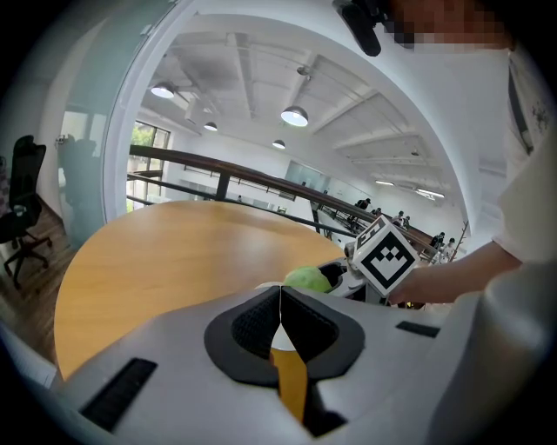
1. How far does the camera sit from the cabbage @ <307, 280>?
0.20 m
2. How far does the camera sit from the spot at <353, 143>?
4.64 m
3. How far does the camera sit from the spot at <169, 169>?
4.84 m
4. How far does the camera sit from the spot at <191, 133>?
5.11 m
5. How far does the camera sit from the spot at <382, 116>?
2.51 m
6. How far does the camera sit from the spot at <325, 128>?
4.73 m
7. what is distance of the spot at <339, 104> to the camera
3.05 m
